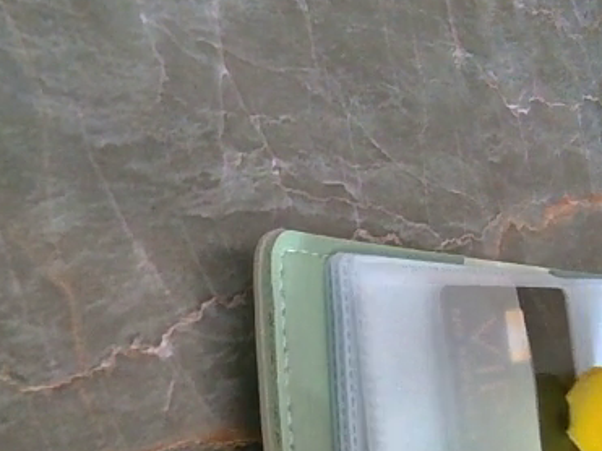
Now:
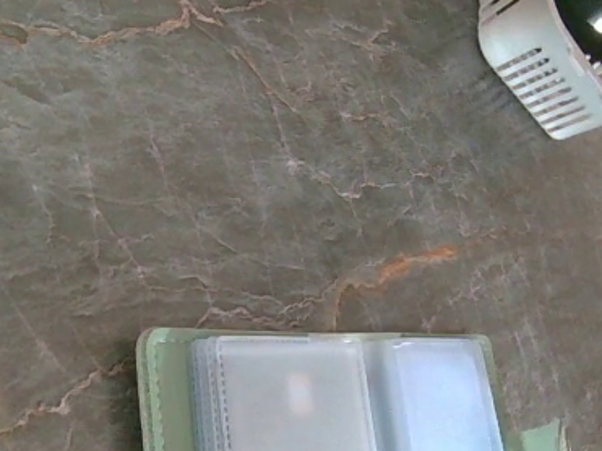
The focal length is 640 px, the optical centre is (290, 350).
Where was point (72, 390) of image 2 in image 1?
[177, 323]
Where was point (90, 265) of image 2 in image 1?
[211, 145]
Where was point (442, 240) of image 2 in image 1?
out of view
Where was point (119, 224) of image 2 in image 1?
[252, 94]
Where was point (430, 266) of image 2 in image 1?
[594, 214]
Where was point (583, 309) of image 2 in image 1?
out of view
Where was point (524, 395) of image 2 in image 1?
out of view
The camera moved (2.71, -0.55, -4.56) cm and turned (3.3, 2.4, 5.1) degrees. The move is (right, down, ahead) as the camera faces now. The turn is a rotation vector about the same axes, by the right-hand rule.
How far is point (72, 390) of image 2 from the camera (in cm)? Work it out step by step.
Same point in image 1: (177, 323)
Lens distortion: small
With the camera's turn undone = (177, 323) rotated by (-3.3, -2.4, -5.1) degrees = (149, 371)
Shift in x = 149 - 72 = 77 px
Pixels from centre = 149 - 290 = -141 px
Depth = (focal length * move right - pixels from centre * move ahead) / shift = (640 * 2.71 - (-141) * (-4.56)) / 77 = (1734.4 - 642.96) / 77 = 1091.44 / 77 = 14.2 cm
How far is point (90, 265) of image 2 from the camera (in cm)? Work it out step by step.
Same point in image 1: (211, 145)
Lens distortion: small
With the camera's turn undone = (211, 145) rotated by (-3.3, -2.4, -5.1) degrees = (169, 193)
Shift in x = 169 - 90 = 79 px
Pixels from centre = 169 - 290 = -121 px
Depth = (focal length * move right - pixels from centre * move ahead) / shift = (640 * 2.71 - (-121) * (-4.56)) / 79 = (1734.4 - 551.76) / 79 = 1182.64 / 79 = 15.0 cm
